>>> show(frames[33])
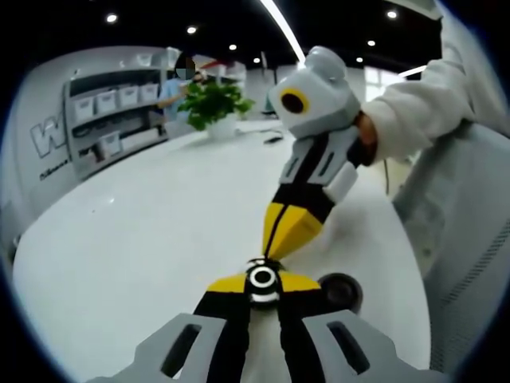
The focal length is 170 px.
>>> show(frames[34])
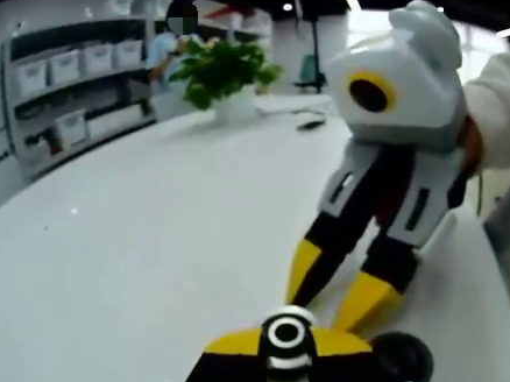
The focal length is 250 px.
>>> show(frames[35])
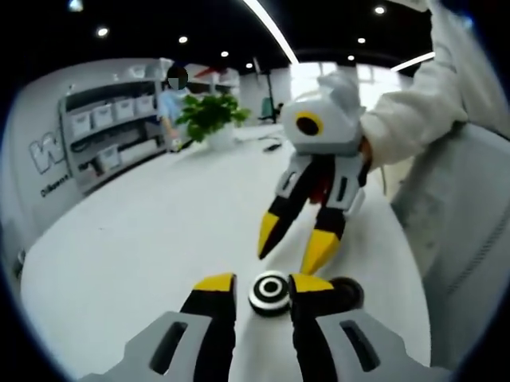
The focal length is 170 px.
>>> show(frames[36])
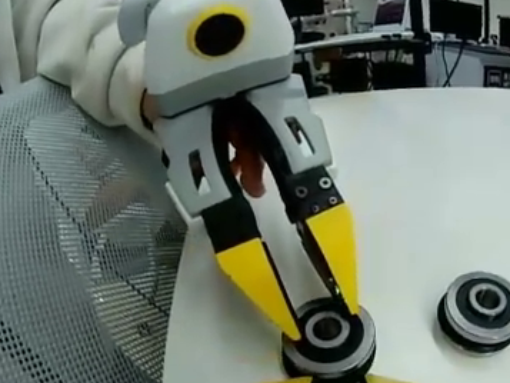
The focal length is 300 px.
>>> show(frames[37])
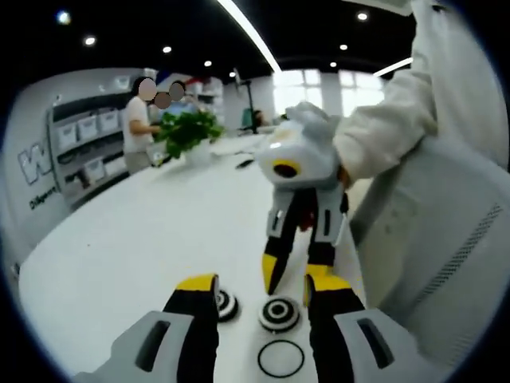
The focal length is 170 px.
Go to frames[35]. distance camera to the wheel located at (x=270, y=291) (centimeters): 12.9
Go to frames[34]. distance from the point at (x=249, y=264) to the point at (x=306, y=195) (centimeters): 13.1
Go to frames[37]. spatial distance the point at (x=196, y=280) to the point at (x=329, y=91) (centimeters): 526.6
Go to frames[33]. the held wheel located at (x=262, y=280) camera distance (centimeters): 12.2
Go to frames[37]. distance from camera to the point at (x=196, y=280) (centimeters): 9.1
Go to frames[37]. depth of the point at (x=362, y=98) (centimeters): 364.1
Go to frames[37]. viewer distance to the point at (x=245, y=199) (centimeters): 41.6
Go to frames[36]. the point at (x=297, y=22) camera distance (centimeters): 332.7
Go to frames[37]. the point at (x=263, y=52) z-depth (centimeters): 275.0
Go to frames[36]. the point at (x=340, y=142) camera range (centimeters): 34.1
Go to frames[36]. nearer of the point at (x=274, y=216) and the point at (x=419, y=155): point at (x=274, y=216)
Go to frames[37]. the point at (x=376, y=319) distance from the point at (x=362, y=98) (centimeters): 549.4
